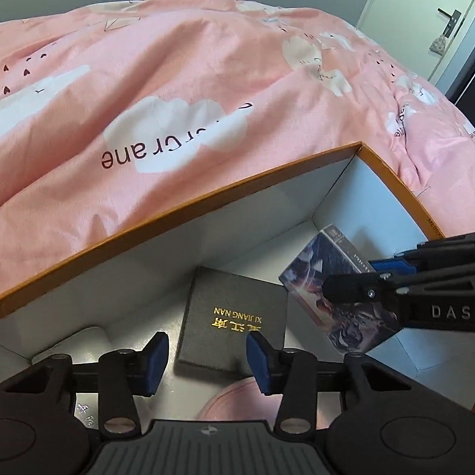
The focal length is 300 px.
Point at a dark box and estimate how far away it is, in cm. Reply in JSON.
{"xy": [228, 306], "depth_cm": 17.5}
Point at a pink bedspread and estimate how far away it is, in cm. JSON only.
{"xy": [37, 138], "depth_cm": 18.0}
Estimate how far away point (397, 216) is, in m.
0.180
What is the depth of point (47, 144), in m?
0.187
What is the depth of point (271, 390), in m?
0.093
